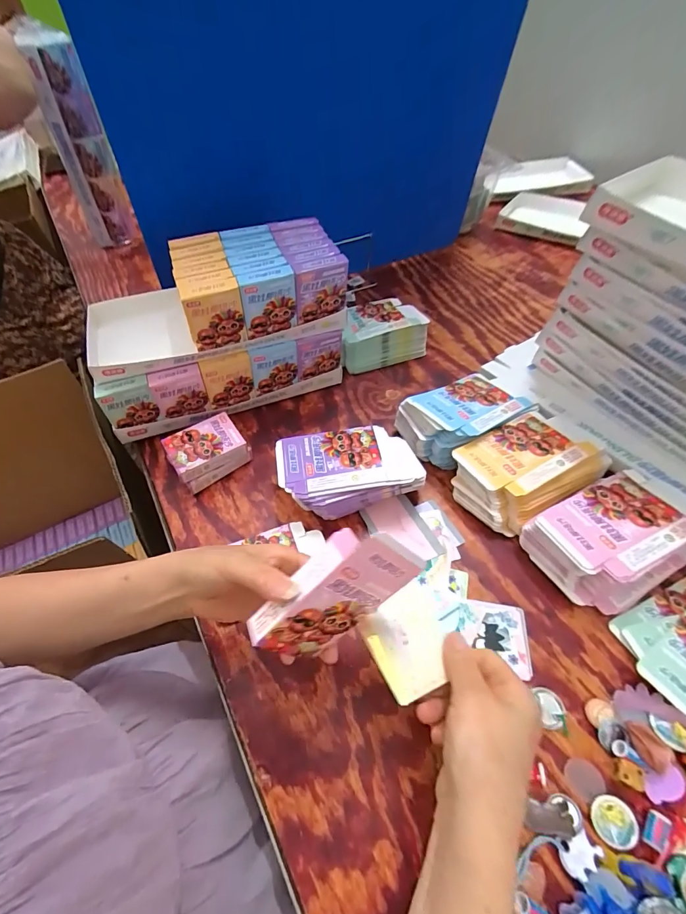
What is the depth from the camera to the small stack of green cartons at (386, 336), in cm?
63.2
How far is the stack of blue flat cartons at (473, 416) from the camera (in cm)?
50.8
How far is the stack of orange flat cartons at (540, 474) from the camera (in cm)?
45.9
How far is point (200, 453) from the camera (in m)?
0.494
